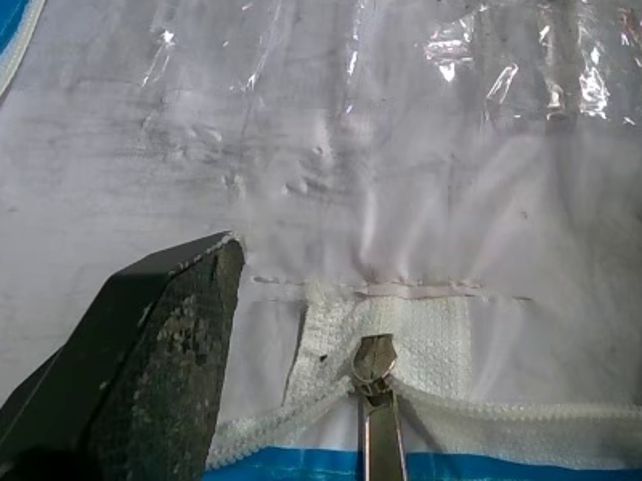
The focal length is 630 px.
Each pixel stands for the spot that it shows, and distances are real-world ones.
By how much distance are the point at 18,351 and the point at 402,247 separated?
2.40 inches

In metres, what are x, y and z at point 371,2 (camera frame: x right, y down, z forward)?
(0.011, -0.053, 0.136)

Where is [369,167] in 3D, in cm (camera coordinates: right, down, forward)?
(0.9, -1.3, 11.3)

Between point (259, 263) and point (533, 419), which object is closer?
point (533, 419)

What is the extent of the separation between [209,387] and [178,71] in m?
0.07

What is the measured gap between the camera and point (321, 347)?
9.7 centimetres

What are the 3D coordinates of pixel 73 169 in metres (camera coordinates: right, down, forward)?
(-0.045, -0.013, 0.121)

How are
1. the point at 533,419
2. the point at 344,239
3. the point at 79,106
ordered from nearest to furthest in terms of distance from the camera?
1. the point at 533,419
2. the point at 344,239
3. the point at 79,106

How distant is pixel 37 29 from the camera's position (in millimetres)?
145

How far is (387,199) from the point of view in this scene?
0.11m

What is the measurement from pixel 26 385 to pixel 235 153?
0.202 feet

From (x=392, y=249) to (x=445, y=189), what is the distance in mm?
14

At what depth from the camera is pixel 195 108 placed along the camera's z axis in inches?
4.96

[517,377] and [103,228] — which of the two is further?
[103,228]

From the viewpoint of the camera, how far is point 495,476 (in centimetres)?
8.4

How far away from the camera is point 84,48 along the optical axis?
0.14 m

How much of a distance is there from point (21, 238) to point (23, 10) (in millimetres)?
63

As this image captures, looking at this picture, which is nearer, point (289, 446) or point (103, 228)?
point (289, 446)

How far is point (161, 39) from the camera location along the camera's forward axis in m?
0.14

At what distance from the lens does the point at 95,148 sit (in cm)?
12.3

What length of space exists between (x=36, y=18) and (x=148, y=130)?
0.05 m

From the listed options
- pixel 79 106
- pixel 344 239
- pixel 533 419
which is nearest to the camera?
pixel 533 419

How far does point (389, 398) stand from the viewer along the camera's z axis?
91 millimetres
